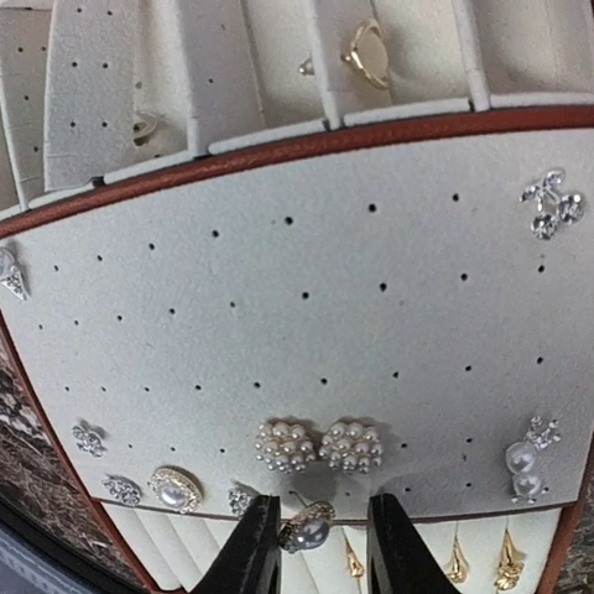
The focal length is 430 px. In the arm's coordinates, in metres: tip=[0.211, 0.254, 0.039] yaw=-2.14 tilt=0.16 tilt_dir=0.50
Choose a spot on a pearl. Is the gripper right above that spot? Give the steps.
Pearl: pixel (522, 454)
Where the gripper would land: (324, 513)
Offset right in the image ~ 0.043 m
Offset up in the image ~ 0.023 m
Image right, in the arm's axes = (cos(yaw), sin(yaw)) = (cos(-2.14), sin(-2.14)) = (-0.539, -0.842)
Image up, in the arm's axes = (-sin(yaw), cos(yaw)) = (0.842, -0.539)
Move = offset right * image right + offset up * image up = 0.043 * (-0.539, -0.842) + 0.023 * (0.842, -0.539) = (-0.004, -0.049) m
Target = tip + move = (0.211, 0.254) + (-0.004, -0.049) = (0.207, 0.205) m
Length of the move = sqrt((-0.004)**2 + (-0.049)**2) = 0.049 m
Lined up (within 0.02 m)? 0.049 >= 0.02, so no
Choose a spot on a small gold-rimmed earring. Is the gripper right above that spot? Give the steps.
Small gold-rimmed earring: pixel (365, 56)
Where the gripper would land: (324, 513)
Offset right in the image ~ 0.007 m
Offset up in the image ~ 0.098 m
Image right, in the arm's axes = (cos(yaw), sin(yaw)) = (cos(-2.14), sin(-2.14)) = (-0.539, -0.842)
Image up, in the arm's axes = (-sin(yaw), cos(yaw)) = (0.842, -0.539)
Move = offset right * image right + offset up * image up = 0.007 * (-0.539, -0.842) + 0.098 * (0.842, -0.539) = (0.079, -0.059) m
Target = tip + move = (0.211, 0.254) + (0.079, -0.059) = (0.290, 0.195) m
Length of the move = sqrt(0.079**2 + (-0.059)**2) = 0.099 m
Lined up (within 0.02 m)? 0.099 >= 0.02, so no
